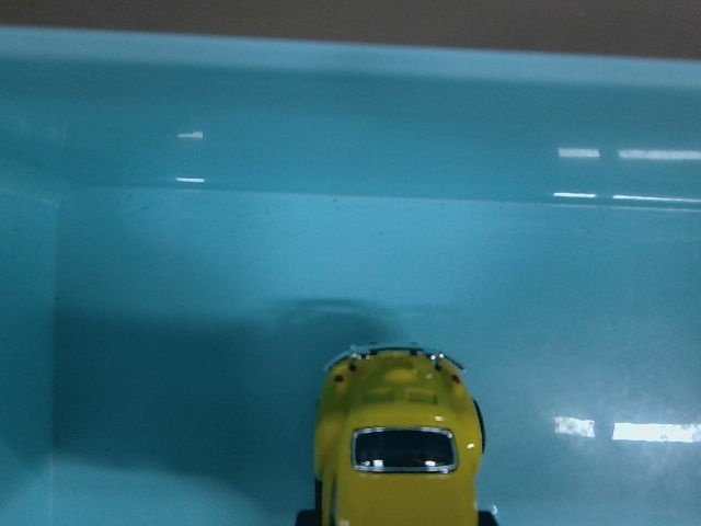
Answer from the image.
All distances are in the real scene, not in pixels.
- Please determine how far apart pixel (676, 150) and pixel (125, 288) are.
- A string stretched from pixel (676, 150) to pixel (125, 288) would measure 0.166 metres.
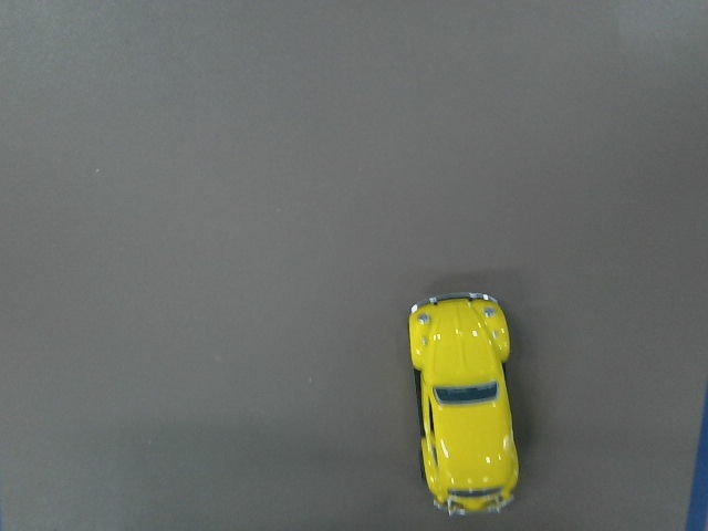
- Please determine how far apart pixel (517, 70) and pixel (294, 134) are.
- A string stretched from pixel (517, 70) to pixel (294, 134) would measure 0.114 metres.
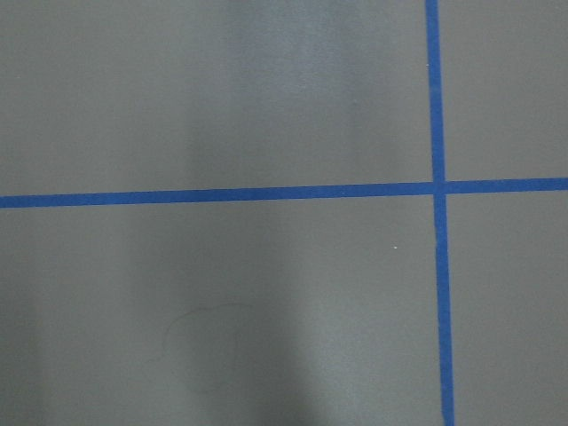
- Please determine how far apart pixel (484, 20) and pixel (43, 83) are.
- A string stretched from pixel (484, 20) to pixel (43, 83) would measure 0.363 metres.
